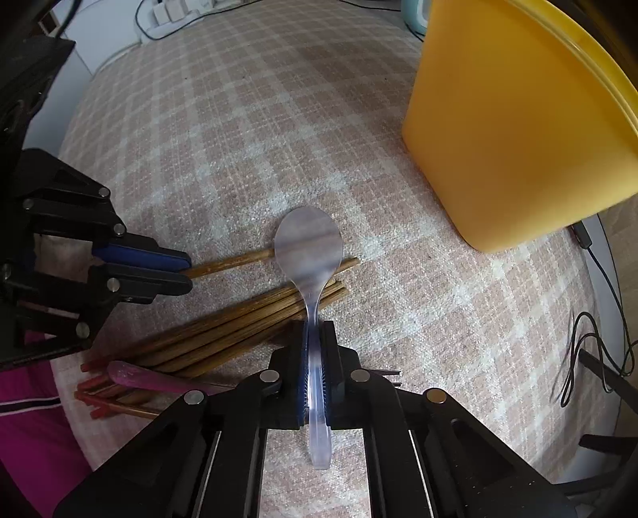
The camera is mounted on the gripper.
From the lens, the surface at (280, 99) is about 6.1 inches away.
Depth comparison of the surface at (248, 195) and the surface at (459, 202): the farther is the surface at (248, 195).
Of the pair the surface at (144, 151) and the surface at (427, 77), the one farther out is the surface at (144, 151).
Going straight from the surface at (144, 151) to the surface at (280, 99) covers 4.5 inches.
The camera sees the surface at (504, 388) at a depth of 4.1 inches.
